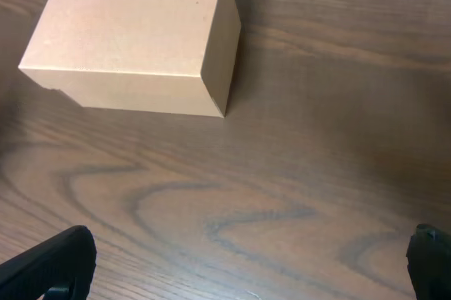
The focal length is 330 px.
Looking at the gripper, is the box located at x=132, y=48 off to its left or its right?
Left
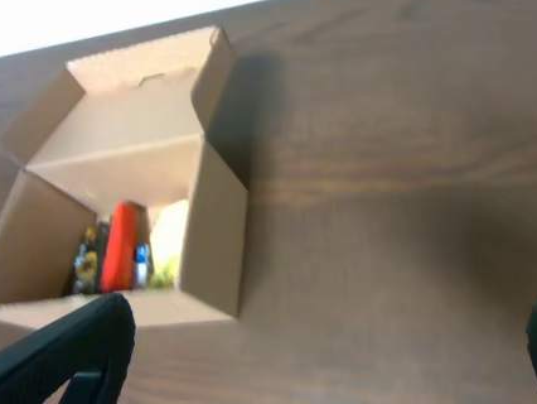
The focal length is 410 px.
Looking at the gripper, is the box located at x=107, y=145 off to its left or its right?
Left
